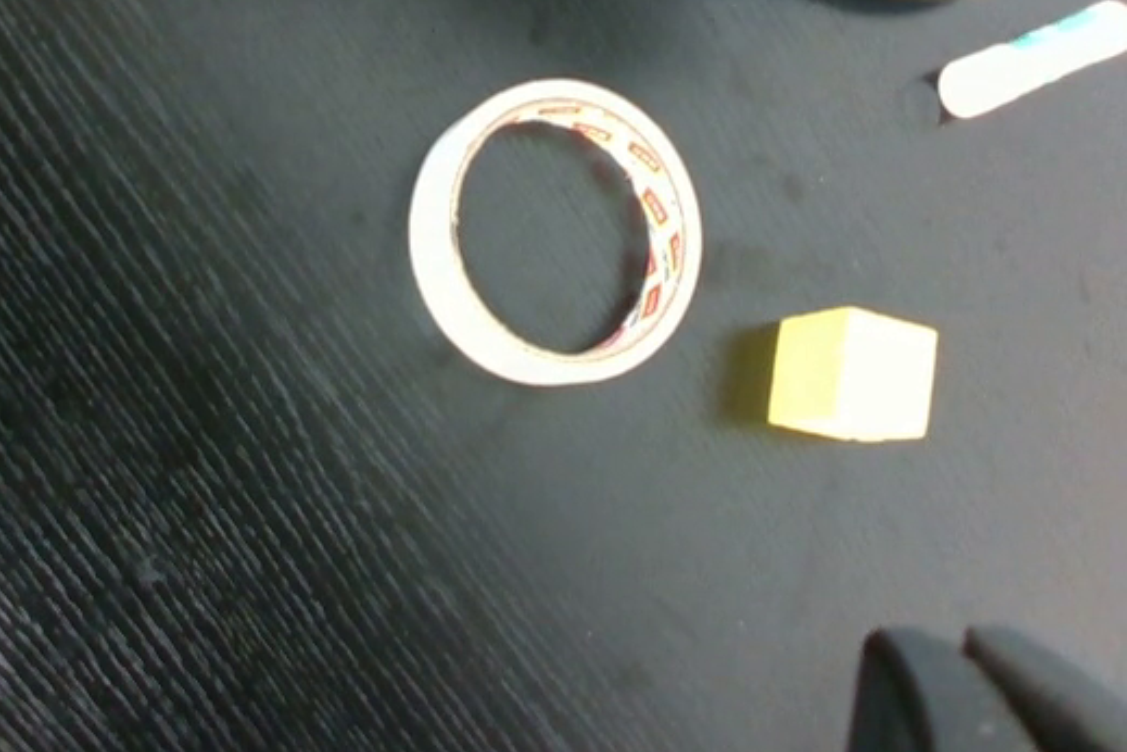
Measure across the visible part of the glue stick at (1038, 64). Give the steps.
Physical span: about 2.2 cm
Endpoints: (1025, 33), (1046, 84)
Apparent span = sqrt((1046 - 1025)^2 + (84 - 33)^2) = 55 px
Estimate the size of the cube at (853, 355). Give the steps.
Physical span: about 4.6 cm
Endpoints: (844, 441), (859, 309)
Apparent span = sqrt((859 - 844)^2 + (441 - 309)^2) = 133 px
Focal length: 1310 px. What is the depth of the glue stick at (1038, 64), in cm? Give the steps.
Distance from the camera = focal length * physical span / apparent span = 1310 * 2.2 / 55 = 52.4 cm
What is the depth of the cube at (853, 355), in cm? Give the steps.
Distance from the camera = focal length * physical span / apparent span = 1310 * 4.6 / 133 = 45.3 cm
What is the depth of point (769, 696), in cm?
47.4
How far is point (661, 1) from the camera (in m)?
0.48
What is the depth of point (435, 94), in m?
0.44
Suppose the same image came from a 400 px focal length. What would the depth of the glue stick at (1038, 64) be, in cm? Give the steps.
Distance from the camera = focal length * physical span / apparent span = 400 * 2.2 / 55 = 16.0 cm
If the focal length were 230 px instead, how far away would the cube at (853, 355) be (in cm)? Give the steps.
Distance from the camera = focal length * physical span / apparent span = 230 * 4.6 / 133 = 8.0 cm
